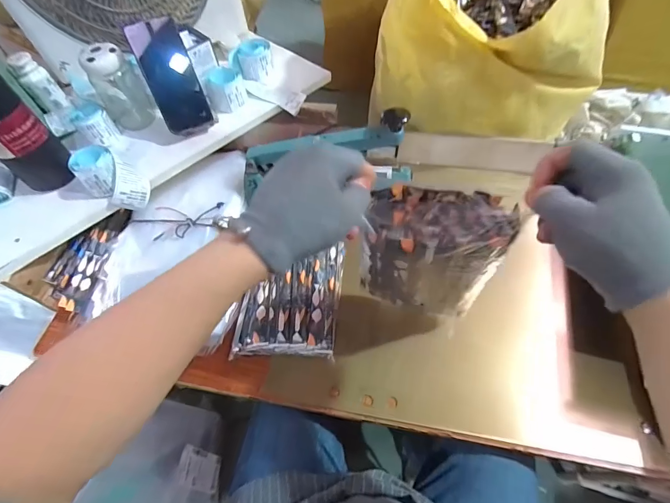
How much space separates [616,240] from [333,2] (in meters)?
1.361

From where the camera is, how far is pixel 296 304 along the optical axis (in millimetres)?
515

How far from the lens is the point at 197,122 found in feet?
1.982

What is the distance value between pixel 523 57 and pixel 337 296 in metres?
0.447

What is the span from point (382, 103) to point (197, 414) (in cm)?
81.5

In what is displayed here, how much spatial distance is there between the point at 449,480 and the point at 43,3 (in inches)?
38.52

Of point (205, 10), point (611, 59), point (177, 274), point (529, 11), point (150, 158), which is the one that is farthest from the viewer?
point (611, 59)

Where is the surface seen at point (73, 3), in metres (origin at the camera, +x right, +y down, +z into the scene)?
(-0.456, -0.431, 0.599)

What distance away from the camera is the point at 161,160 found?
23.58 inches

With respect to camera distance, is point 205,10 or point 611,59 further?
point 611,59

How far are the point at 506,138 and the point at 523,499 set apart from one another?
56.2cm

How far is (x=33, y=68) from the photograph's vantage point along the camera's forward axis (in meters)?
0.594

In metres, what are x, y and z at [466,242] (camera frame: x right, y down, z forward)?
(0.109, -0.007, 0.285)

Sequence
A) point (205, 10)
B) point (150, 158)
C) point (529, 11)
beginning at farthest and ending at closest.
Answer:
point (205, 10), point (150, 158), point (529, 11)

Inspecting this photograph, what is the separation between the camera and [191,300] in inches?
9.05

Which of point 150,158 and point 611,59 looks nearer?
point 150,158

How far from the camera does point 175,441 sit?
2.443 ft

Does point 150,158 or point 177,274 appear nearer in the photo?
point 177,274

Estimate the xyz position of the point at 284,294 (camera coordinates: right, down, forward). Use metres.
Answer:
(-0.077, 0.065, 0.525)

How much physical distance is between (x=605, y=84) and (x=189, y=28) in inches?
52.10

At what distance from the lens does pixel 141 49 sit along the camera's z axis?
52.7cm

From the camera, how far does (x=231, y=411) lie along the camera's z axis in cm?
100.9

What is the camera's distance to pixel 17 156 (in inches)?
19.59
